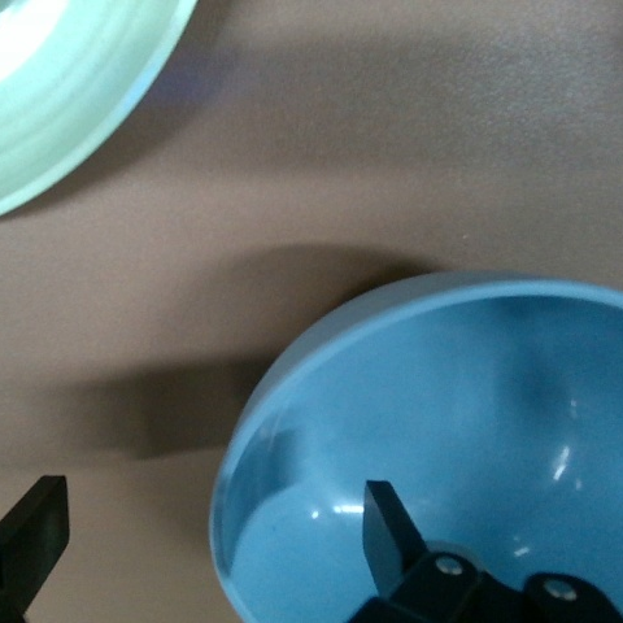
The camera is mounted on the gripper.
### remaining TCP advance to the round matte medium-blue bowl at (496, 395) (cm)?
0.6

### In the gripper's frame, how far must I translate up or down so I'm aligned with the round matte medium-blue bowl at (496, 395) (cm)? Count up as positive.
3.6

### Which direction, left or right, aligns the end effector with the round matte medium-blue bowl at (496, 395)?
right

